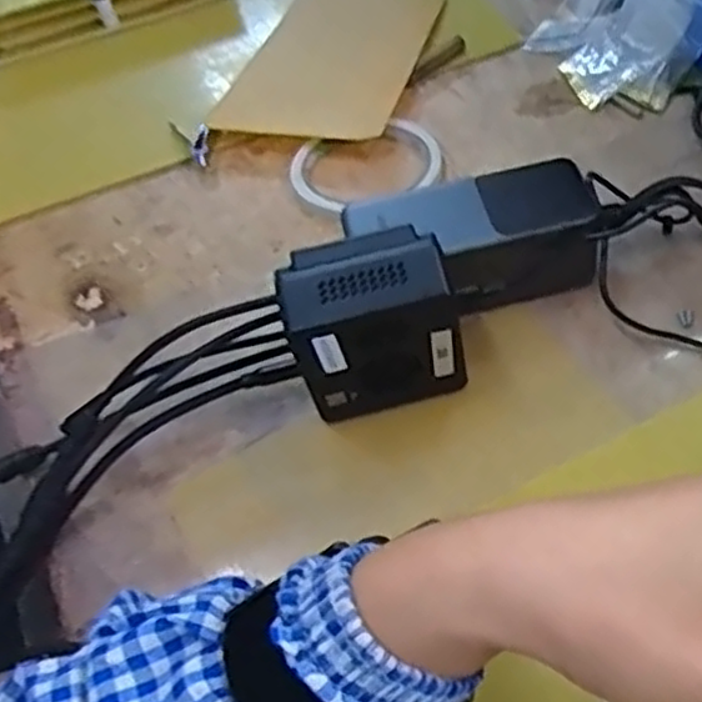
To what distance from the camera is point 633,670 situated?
0.179m

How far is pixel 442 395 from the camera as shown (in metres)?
0.412

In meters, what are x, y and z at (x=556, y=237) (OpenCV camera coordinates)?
(0.109, -0.058, 0.414)

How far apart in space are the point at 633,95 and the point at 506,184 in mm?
166

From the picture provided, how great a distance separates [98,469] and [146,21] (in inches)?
16.63

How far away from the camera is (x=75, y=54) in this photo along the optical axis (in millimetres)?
687

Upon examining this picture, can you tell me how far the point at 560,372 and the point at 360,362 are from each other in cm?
10.9

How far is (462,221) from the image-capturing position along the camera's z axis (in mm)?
412

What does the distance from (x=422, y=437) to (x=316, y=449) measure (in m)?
0.053

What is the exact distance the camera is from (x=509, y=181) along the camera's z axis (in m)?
0.429

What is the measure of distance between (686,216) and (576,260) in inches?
2.85

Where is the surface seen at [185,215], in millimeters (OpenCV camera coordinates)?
(-96, -81, 540)

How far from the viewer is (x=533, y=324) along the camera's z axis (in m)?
0.431

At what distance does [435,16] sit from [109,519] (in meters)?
0.430

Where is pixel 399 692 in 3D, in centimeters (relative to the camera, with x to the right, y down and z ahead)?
(1.3, 9.2, 21.1)

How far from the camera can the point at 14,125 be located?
2.218ft

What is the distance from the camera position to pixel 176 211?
545 millimetres

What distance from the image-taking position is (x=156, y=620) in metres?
0.246
